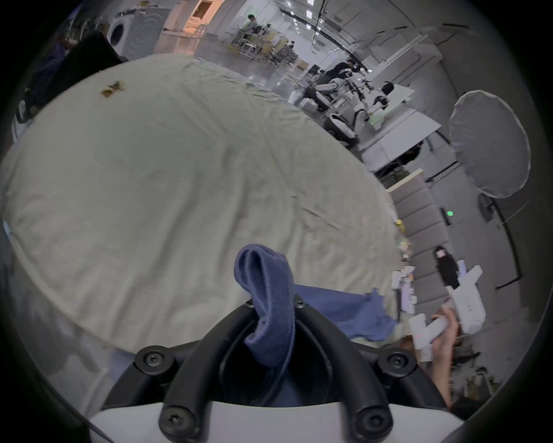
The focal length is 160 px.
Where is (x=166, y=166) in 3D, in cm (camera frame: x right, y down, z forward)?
(-20.7, -10.5, 25.1)

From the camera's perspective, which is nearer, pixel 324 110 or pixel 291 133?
pixel 291 133

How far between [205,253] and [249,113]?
509 millimetres

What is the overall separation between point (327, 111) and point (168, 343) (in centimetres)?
457.6

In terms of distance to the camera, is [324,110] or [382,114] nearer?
[382,114]

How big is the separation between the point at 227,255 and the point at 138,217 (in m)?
0.156

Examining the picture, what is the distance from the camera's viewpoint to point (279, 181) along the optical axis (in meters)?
0.410

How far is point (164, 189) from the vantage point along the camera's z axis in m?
0.234

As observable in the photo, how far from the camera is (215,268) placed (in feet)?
0.767

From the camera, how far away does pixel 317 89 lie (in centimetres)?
297.1

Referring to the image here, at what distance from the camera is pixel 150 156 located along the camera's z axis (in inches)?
9.36

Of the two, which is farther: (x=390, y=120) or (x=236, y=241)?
(x=390, y=120)

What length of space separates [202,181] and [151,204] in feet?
0.344

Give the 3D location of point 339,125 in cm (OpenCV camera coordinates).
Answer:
(109.6, -170.8, 242.6)

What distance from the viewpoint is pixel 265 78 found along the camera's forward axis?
8.897 feet

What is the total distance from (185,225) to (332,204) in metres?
0.444

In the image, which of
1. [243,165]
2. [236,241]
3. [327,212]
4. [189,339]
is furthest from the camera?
[327,212]

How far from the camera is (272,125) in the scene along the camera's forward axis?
0.543 metres

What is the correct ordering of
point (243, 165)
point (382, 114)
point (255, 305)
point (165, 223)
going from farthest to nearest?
point (382, 114), point (243, 165), point (165, 223), point (255, 305)

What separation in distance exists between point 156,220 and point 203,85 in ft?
1.892

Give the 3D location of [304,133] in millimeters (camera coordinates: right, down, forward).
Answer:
(128, -413, 682)

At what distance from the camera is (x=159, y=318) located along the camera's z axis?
15.5cm

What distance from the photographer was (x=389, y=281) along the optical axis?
0.583 m
